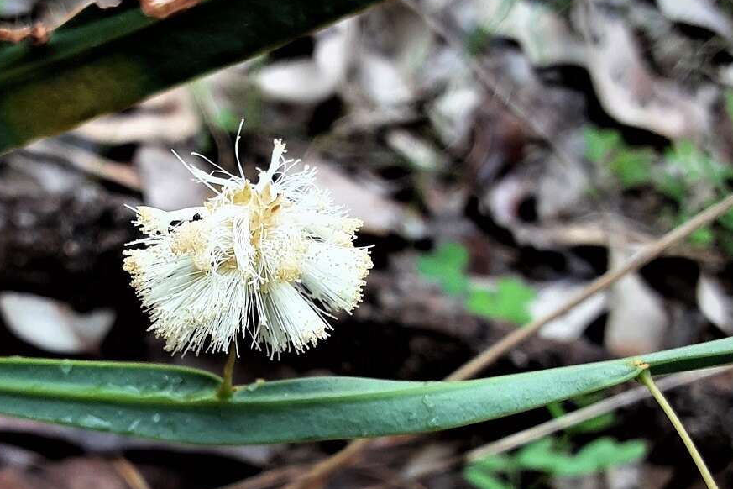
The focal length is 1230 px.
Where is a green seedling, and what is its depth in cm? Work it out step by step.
Location: (474, 292)
Edges: (421, 255), (531, 317)
Size in pixels = sqrt((531 - 421)^2 + (317 - 255)^2) = 126 px
Physical size ≈ 2.2 cm
Depth = focal length * physical size / size in pixels = 1230 * 2.2 / 126 = 21.5 cm
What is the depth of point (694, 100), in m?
0.28
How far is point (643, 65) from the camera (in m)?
0.28
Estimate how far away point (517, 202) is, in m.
0.25
